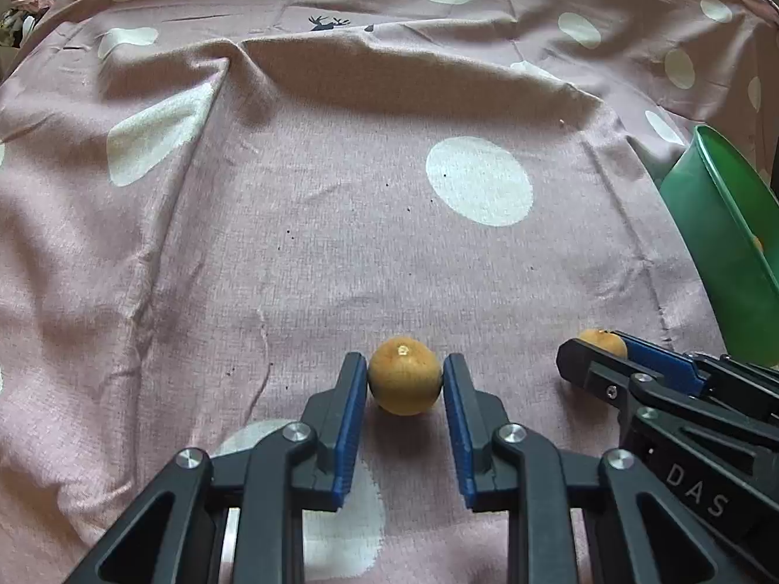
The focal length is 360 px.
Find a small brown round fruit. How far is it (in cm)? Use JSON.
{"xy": [405, 376], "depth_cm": 11.0}
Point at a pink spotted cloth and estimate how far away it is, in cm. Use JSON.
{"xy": [305, 127], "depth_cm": 18.8}
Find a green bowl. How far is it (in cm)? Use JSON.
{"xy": [708, 204], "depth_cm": 15.9}
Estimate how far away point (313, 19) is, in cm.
25.6
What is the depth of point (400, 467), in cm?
11.8
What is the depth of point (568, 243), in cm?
18.8
